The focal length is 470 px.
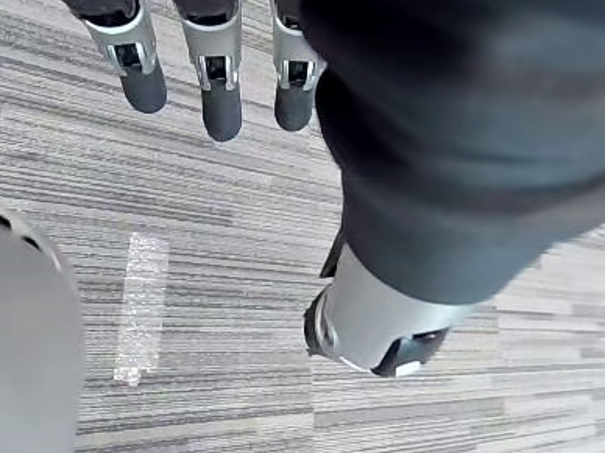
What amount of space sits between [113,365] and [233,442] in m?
0.18

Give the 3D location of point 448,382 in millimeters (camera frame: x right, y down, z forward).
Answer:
(247, 264, 827)

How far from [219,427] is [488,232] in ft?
1.92

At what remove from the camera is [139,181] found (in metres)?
0.56

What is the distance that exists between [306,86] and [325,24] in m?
0.10

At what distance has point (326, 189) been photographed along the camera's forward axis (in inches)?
28.58

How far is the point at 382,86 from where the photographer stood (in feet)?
0.20

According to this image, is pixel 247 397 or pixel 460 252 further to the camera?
pixel 247 397

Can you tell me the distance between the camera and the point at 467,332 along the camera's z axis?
866 mm

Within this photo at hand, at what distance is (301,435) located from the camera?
653mm

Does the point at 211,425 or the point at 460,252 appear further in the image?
the point at 211,425

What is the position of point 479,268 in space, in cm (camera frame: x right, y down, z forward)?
(2.9, 0.7, 7.9)

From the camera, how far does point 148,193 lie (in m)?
0.56

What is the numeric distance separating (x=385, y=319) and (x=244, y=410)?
558 millimetres

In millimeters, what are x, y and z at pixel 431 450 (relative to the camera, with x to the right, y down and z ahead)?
(205, 359, 786)

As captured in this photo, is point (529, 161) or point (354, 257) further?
point (354, 257)

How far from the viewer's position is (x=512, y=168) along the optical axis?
0.06 meters

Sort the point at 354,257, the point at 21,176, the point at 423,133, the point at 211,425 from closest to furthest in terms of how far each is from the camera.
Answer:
the point at 423,133, the point at 354,257, the point at 21,176, the point at 211,425

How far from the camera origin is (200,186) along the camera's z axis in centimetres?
60.6

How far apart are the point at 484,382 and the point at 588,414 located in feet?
1.09

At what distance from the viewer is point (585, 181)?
0.213 ft

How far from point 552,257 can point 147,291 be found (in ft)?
2.90

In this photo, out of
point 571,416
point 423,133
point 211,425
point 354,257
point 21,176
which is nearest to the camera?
point 423,133
